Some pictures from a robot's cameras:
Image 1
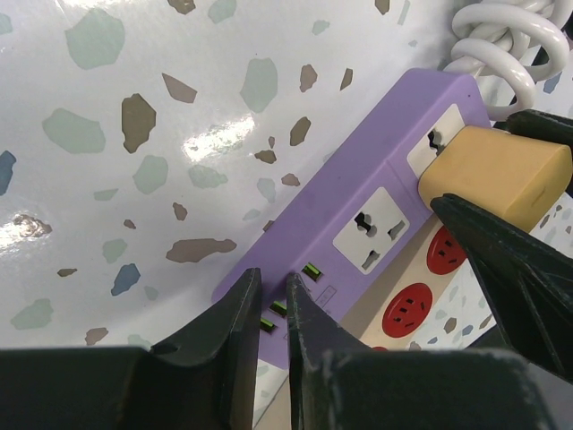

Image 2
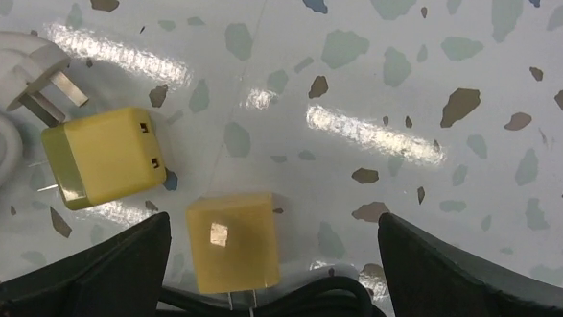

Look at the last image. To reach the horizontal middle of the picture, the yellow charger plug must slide right.
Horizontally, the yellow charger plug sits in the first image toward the right.
